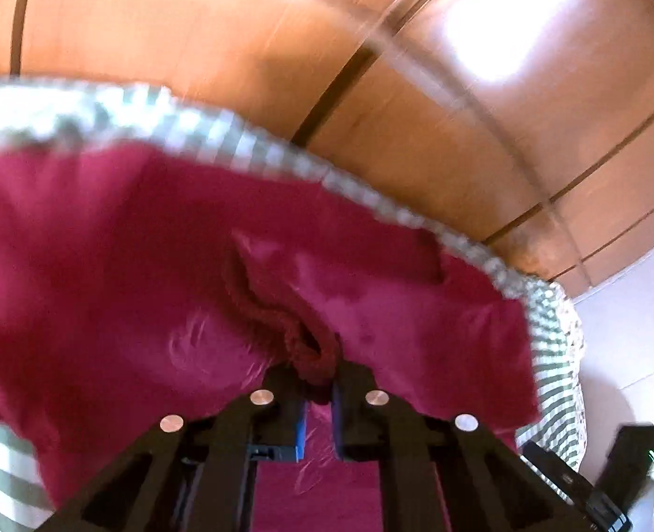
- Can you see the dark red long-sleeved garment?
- yep
